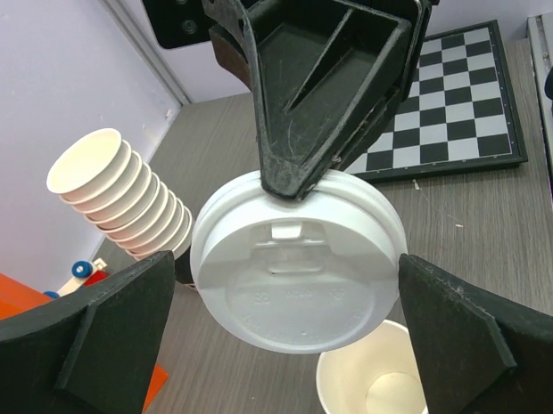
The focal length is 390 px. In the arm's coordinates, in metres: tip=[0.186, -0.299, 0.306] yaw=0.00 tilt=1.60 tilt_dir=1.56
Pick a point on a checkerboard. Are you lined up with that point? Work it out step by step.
Checkerboard: at (451, 133)
Where the gripper would land if lowered straight down: (286, 262)
Error right in the picture ≈ 0.123 m
Error up in the picture ≈ 0.338 m
Picture right, in the arm's axes = (cos(yaw), sin(yaw)) = (cos(0.00), sin(0.00)) = (1.000, 0.000)
Picture up, in the arm's axes = (-sin(yaw), cos(yaw)) = (0.000, 1.000)
Move = error right * picture right + error up * picture up = 0.123 * (1.000, 0.000) + 0.338 * (0.000, 1.000) = (0.123, 0.338) m
New position = tip + move = (0.186, -0.299) + (0.123, 0.338) = (0.309, 0.039) m
Length of the move = sqrt(0.123^2 + 0.338^2) = 0.360 m
Lined up (within 0.02 m)? 0.360 >= 0.02, so no
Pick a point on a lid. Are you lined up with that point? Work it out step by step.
Lid: at (293, 260)
Where the gripper would land if lowered straight down: (286, 262)
Error right in the picture ≈ 0.007 m
Error up in the picture ≈ -0.005 m
Picture right, in the arm's axes = (cos(yaw), sin(yaw)) = (cos(0.00), sin(0.00)) = (1.000, 0.000)
Picture up, in the arm's axes = (-sin(yaw), cos(yaw)) = (0.000, 1.000)
Move = error right * picture right + error up * picture up = 0.007 * (1.000, 0.000) + (-0.005) * (0.000, 1.000) = (0.007, -0.005) m
New position = tip + move = (0.186, -0.299) + (0.007, -0.005) = (0.193, -0.304) m
Length of the move = sqrt(0.007^2 + (-0.005)^2) = 0.009 m
Lined up (within 0.02 m)? 0.009 < 0.02, so yes
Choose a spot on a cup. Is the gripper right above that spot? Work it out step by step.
Cup: at (369, 391)
Where the gripper would land if lowered straight down: (286, 262)
Error right in the picture ≈ -0.037 m, ignoring height (the point only appears right of the landing spot because of the viewpoint)
Error up in the picture ≈ 0.037 m, ignoring height (the point only appears below the landing spot because of the viewpoint)
Picture right, in the arm's axes = (cos(yaw), sin(yaw)) = (cos(0.00), sin(0.00)) = (1.000, 0.000)
Picture up, in the arm's axes = (-sin(yaw), cos(yaw)) = (0.000, 1.000)
Move = error right * picture right + error up * picture up = -0.037 * (1.000, 0.000) + 0.037 * (0.000, 1.000) = (-0.037, 0.037) m
New position = tip + move = (0.186, -0.299) + (-0.037, 0.037) = (0.149, -0.262) m
Length of the move = sqrt((-0.037)^2 + 0.037^2) = 0.052 m
Lined up (within 0.02 m)? 0.052 >= 0.02, so no
